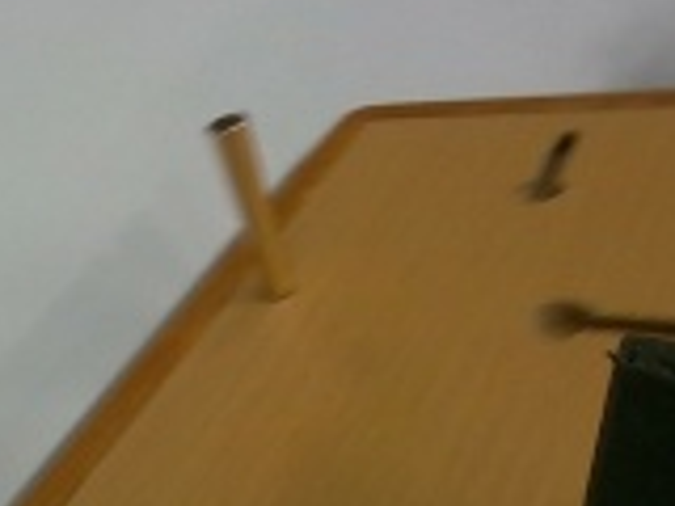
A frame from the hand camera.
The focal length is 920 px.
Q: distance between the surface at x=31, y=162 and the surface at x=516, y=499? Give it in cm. 15.5
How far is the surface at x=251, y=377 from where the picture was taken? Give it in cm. 18.3
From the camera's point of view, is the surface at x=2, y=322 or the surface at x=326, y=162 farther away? surface at x=326, y=162
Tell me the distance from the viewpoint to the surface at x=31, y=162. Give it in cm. 24.1
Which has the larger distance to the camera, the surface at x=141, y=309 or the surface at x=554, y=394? surface at x=141, y=309
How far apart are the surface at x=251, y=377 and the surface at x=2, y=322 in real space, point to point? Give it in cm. 6.4
